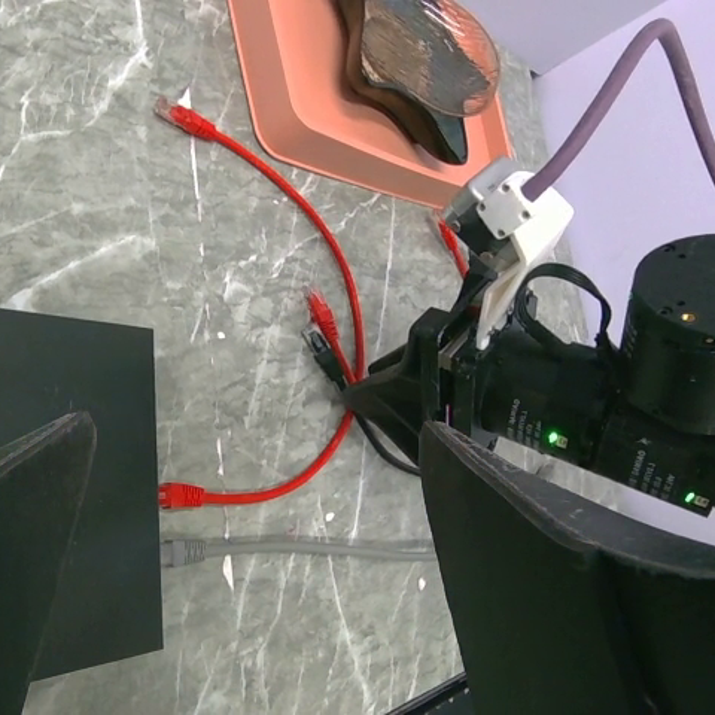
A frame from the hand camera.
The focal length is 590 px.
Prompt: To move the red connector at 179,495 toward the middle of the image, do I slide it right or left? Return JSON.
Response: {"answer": "right"}

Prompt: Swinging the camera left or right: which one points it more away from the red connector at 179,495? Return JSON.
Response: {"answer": "right"}

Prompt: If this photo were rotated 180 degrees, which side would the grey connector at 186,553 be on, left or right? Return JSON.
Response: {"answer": "right"}

